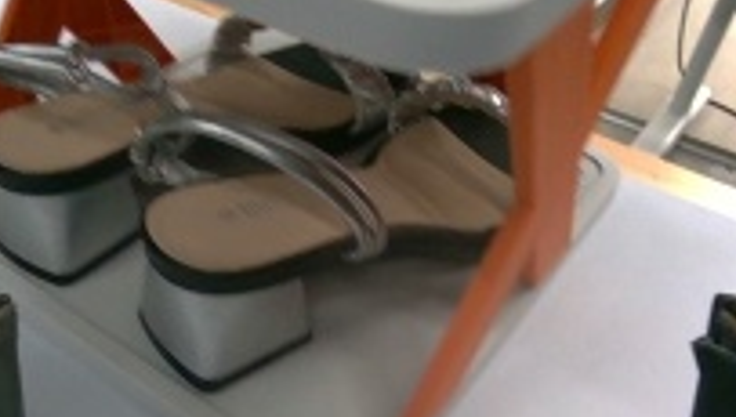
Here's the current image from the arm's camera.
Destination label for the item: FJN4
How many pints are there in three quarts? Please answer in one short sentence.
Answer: There are six pints in three quarts.
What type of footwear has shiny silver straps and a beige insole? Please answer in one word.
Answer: Sandals
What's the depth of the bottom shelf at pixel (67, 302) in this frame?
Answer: 0.295 meters
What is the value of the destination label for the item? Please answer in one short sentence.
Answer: The destination label is FJN4.
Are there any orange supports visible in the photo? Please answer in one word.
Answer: Yes
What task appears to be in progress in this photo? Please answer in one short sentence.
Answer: The gripper appears to be placing footwear on a rack or removing it from one.
